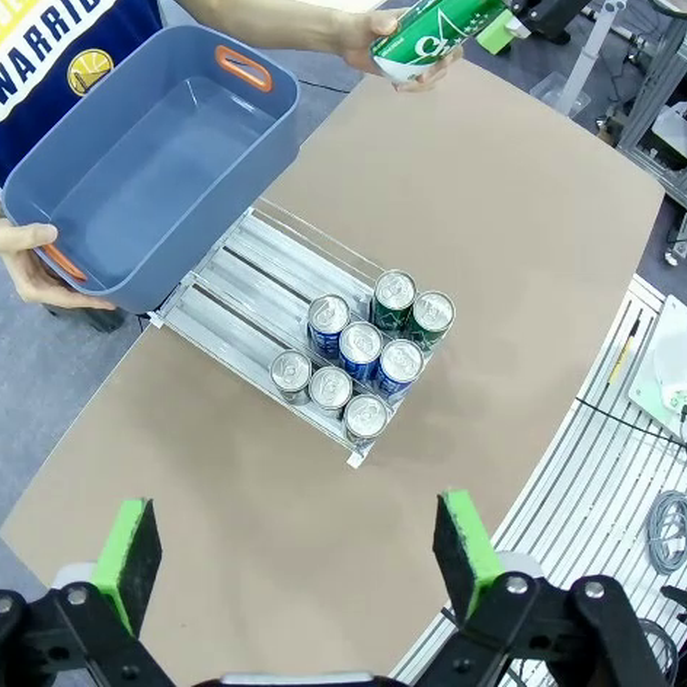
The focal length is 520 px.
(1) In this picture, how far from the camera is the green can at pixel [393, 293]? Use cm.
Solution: 62.4
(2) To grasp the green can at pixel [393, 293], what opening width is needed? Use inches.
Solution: 1.9
